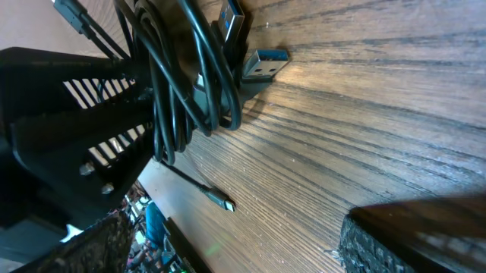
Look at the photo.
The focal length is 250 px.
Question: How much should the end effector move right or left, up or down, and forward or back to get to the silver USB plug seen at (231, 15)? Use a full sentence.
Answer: The gripper-frame move from the fingertips to the silver USB plug seen at (231, 15) is 0.3 cm left, 7.4 cm up and 2.8 cm forward.

